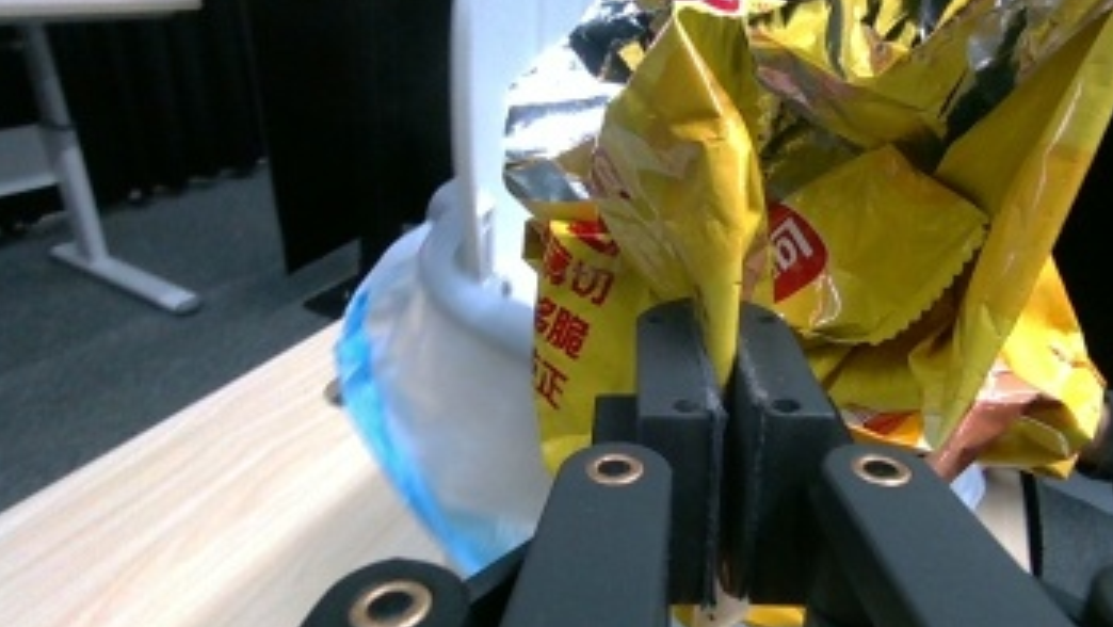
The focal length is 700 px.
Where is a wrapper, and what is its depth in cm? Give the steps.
Pixel: (820, 158)
Endpoints: (519, 196), (1072, 199)
Size in the image = √((1072 − 519)² + (199 − 196)²) = 553 px
Real size ≈ 9.0 cm
Depth = focal length × real size ÷ size in the image = 700 × 9.0 ÷ 553 = 11.4 cm
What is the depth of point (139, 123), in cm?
213.9
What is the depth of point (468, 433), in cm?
22.2
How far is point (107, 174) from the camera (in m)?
2.12
